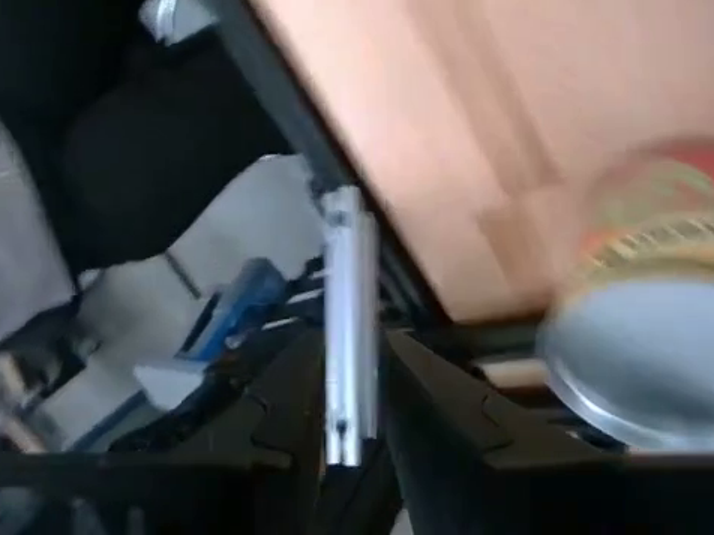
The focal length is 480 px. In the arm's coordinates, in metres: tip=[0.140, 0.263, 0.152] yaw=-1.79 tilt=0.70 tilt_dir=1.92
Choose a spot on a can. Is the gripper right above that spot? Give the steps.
Can: pixel (665, 342)
Going straight down, the gripper lands at: (549, 112)
Gap right in the image ≈ 0.065 m
Gap up in the image ≈ -0.024 m
Image right, in the arm's axes = (cos(yaw), sin(yaw)) = (cos(-1.79), sin(-1.79)) = (-0.217, -0.976)
Image up, in the arm's axes = (-sin(yaw), cos(yaw)) = (0.976, -0.217)
Move = gap right × image right + gap up × image up = 0.065 × (-0.217, -0.976) + (-0.024) × (0.976, -0.217) = (-0.038, -0.058) m
Goal = tip + move = (0.140, 0.263) + (-0.038, -0.058) = (0.102, 0.205) m
Distance to move = √((-0.038)² + (-0.058)²) = 0.069 m
Lined up (within 0.02 m)? 0.069 ≥ 0.02, so no
